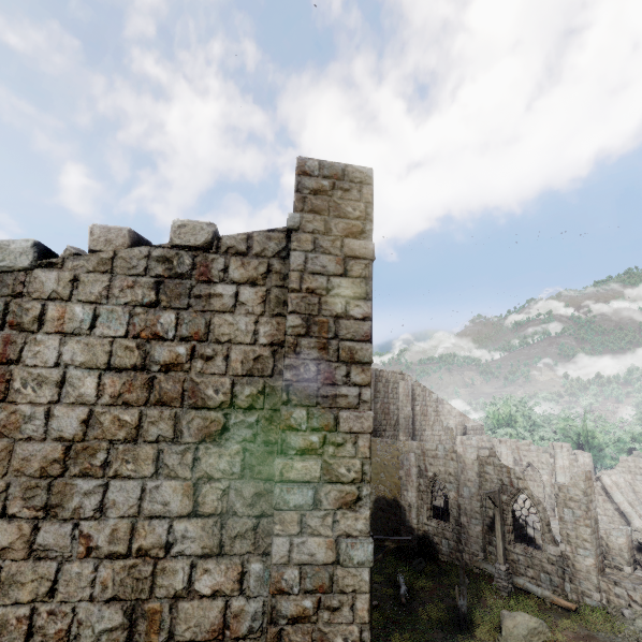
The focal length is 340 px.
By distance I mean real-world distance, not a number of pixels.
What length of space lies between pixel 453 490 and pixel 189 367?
21.8 metres

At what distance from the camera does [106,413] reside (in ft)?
15.6

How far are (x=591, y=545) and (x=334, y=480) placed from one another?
18.4 metres

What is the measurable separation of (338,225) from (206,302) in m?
2.38

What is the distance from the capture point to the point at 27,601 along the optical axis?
4167mm

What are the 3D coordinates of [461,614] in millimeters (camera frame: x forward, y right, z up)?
(13637, 5751, -12043)

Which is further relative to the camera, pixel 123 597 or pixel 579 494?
pixel 579 494

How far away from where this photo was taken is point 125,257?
529 cm

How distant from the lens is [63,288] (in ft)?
16.7

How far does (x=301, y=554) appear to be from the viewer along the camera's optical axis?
439 centimetres

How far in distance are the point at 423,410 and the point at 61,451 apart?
33222 mm

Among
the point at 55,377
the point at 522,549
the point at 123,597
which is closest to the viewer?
the point at 123,597

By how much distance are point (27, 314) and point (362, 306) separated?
15.7 ft

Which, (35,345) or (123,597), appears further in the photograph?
(35,345)

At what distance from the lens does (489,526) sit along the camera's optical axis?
19.3 metres

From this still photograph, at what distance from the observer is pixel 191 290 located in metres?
5.29

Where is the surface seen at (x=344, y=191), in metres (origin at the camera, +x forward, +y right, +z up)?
(5.68, 0.38, 2.12)

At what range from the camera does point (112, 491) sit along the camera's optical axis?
14.9ft

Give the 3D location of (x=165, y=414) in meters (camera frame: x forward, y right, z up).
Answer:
(4.85, -2.17, -1.32)

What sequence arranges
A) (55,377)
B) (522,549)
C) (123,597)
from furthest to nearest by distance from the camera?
(522,549) → (55,377) → (123,597)

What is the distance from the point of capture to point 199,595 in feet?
14.4

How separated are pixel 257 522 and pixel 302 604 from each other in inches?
44.0

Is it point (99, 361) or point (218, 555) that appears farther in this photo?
point (99, 361)
